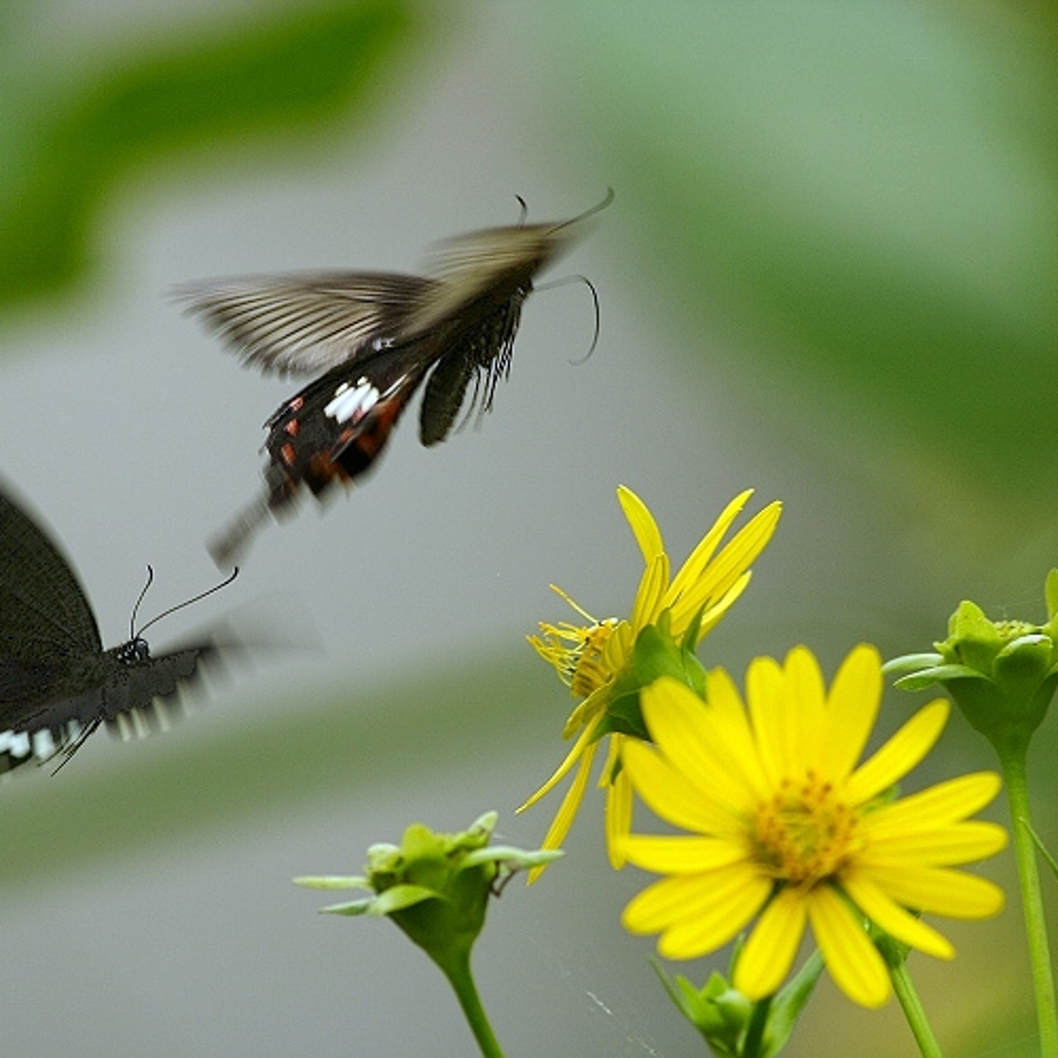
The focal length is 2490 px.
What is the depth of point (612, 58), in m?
0.57
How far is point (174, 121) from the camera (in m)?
0.47
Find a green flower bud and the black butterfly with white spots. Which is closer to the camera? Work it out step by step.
Green flower bud: at (434, 885), depth ≈ 34.3 cm
Black butterfly with white spots: at (375, 354), depth ≈ 43.3 cm
Depths: 34.3 < 43.3
Closer: green flower bud
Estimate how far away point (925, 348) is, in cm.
56.8
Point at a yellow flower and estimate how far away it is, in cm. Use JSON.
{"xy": [616, 644], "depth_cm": 35.9}
